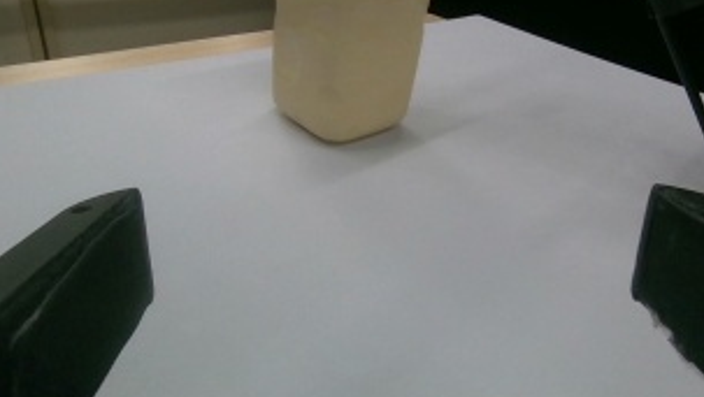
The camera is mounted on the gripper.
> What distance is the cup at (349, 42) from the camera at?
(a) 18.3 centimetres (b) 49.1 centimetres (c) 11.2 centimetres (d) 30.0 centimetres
(d)
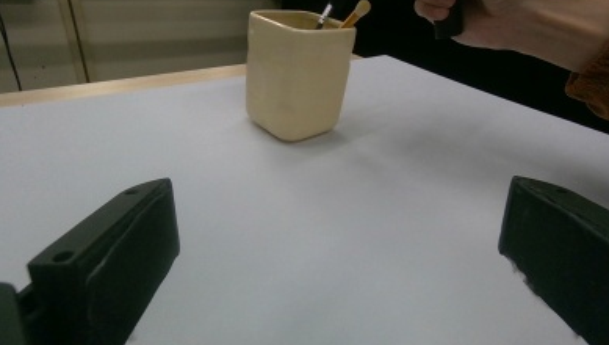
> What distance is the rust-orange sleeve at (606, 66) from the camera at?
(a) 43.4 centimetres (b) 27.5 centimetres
(b)
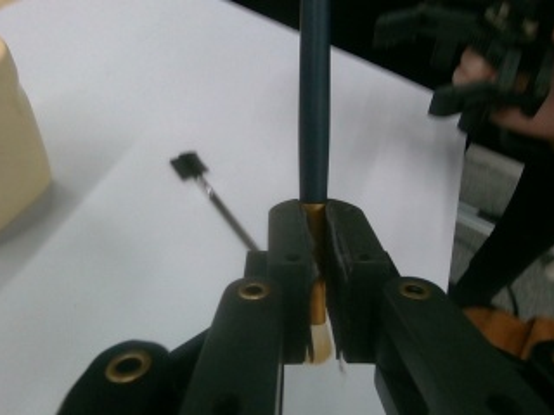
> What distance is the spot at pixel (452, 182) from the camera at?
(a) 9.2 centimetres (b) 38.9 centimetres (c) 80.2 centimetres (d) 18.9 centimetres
(b)
